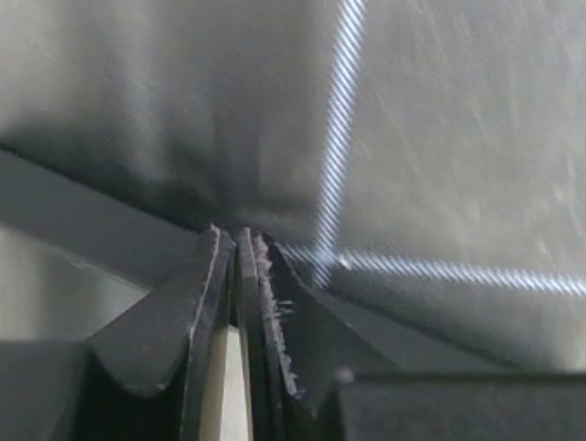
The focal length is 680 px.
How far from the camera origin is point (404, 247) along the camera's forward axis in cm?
16.2

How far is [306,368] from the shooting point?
3.00 inches

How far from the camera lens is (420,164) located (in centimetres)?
14.8

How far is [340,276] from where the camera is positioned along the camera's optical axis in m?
0.17

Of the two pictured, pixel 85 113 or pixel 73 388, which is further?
pixel 85 113

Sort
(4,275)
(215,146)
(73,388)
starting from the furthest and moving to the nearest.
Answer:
(4,275)
(215,146)
(73,388)

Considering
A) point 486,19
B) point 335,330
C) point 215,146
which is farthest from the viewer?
point 215,146

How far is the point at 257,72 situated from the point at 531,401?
0.11 metres

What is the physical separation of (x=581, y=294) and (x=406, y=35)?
7.7 centimetres

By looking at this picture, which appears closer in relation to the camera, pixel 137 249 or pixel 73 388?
pixel 73 388

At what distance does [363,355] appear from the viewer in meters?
0.08

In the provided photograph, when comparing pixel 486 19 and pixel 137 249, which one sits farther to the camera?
pixel 137 249

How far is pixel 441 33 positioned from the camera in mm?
131

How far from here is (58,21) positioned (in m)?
0.14

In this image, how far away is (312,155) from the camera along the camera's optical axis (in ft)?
0.49

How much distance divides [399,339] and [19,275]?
0.331 ft

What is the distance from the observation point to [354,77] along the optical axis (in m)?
0.14

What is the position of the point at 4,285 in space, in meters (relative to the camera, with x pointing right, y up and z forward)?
(-0.079, -0.018, 0.183)

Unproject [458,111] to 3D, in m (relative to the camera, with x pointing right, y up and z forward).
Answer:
(0.034, 0.022, 0.140)

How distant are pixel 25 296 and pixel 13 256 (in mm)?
15

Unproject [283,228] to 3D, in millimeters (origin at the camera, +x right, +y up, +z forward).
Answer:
(-3, -2, 162)

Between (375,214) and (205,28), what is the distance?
57 mm

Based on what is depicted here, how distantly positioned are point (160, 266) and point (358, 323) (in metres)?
0.05
